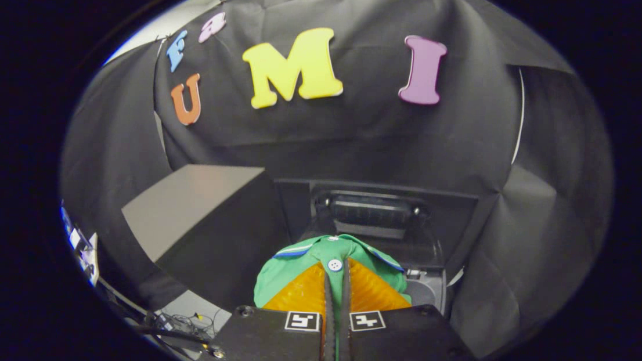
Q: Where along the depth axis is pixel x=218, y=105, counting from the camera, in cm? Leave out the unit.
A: 69.8
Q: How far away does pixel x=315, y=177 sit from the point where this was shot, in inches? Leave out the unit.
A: 31.3
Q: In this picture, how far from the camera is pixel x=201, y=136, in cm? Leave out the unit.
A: 83.7
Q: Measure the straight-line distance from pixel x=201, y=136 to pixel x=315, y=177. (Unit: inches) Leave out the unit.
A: 27.2
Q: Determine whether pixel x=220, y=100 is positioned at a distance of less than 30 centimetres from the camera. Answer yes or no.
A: No
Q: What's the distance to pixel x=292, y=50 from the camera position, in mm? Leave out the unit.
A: 485
